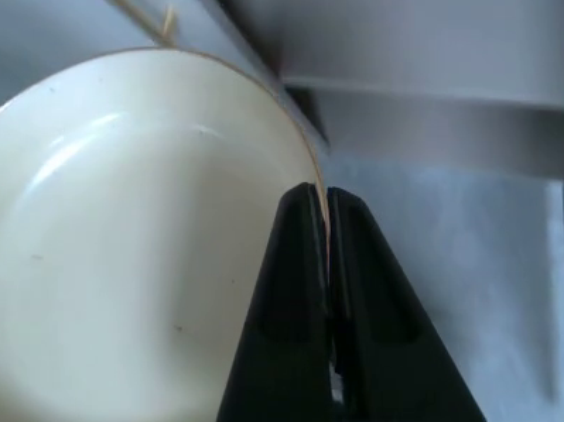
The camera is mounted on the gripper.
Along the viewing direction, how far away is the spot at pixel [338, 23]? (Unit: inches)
20.9 inches
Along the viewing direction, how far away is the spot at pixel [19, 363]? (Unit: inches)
5.9 inches
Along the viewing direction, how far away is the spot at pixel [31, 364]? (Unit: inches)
5.9 inches
